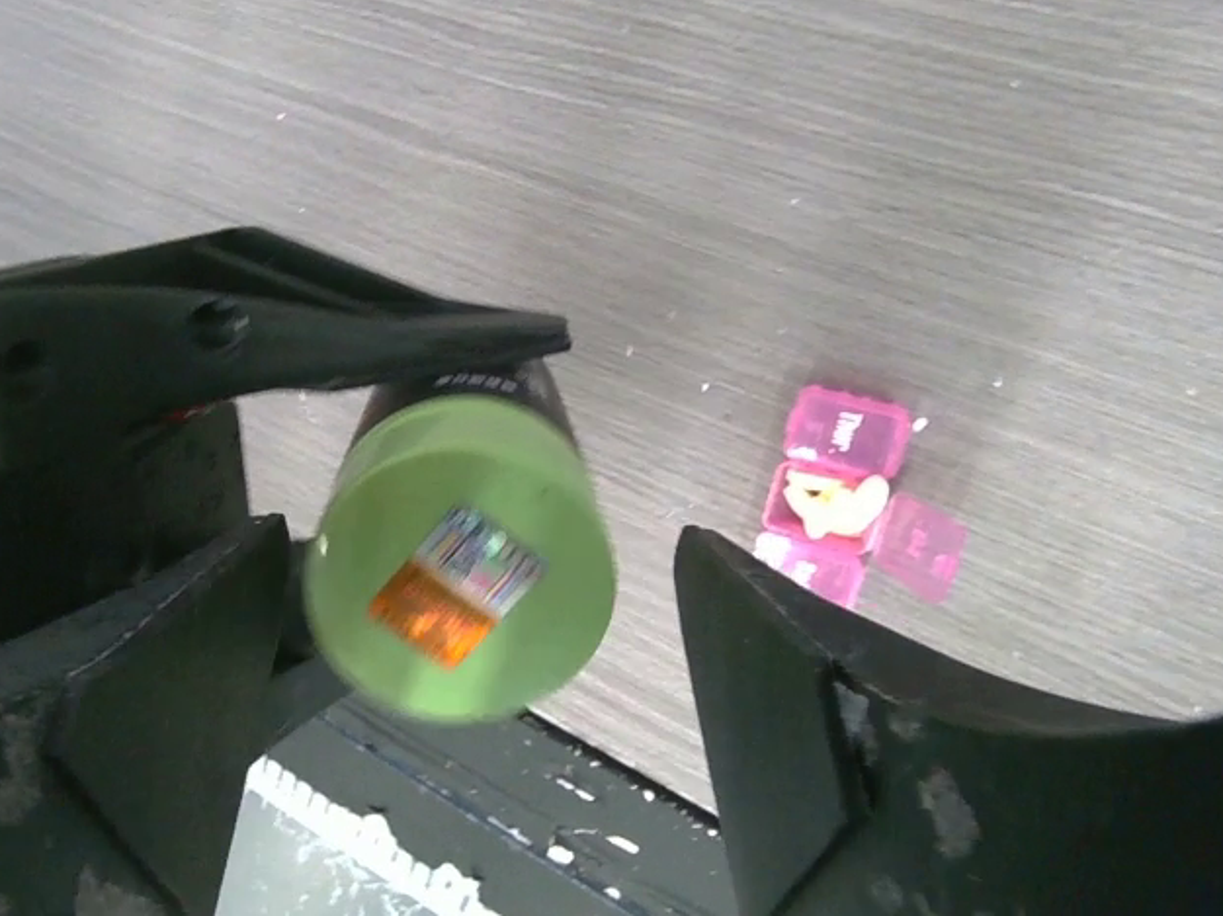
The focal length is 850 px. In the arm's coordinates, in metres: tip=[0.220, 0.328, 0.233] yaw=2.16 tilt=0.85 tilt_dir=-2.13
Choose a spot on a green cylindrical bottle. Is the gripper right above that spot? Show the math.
Green cylindrical bottle: pixel (460, 582)
Spot straight below the gripper: (474, 545)
Offset right in the image: about 0.006 m
Offset up in the image: about -0.003 m
Image right, in the arm's axes = (cos(yaw), sin(yaw)) = (cos(2.16), sin(2.16)) = (-0.556, 0.831)
Image up, in the arm's axes = (-sin(yaw), cos(yaw)) = (-0.831, -0.556)
Move = offset right * image right + offset up * image up = 0.006 * (-0.556, 0.831) + (-0.003) * (-0.831, -0.556) = (-0.001, 0.007) m
Goal = tip + move = (0.220, 0.328) + (-0.001, 0.007) = (0.219, 0.335) m
Distance to move = sqrt((-0.001)^2 + 0.007^2) = 0.007 m
Lined up (within 0.02 m)? 0.007 < 0.02, so yes
